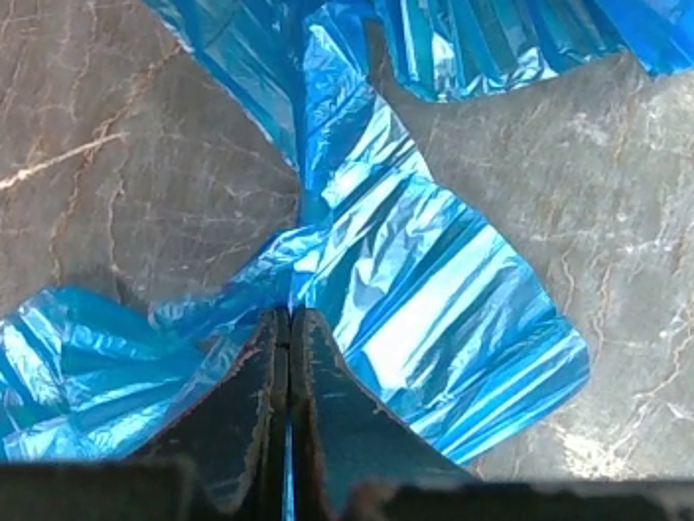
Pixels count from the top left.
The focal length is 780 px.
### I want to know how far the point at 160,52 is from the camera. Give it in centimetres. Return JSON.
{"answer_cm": 21.7}

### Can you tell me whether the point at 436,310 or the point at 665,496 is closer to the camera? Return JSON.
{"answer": "point at 665,496"}

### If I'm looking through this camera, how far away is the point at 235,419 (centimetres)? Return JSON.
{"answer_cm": 9.3}

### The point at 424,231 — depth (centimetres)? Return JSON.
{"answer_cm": 19.6}

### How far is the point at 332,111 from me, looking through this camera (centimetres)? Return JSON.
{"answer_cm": 19.5}

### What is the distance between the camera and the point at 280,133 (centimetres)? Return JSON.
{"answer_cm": 20.0}

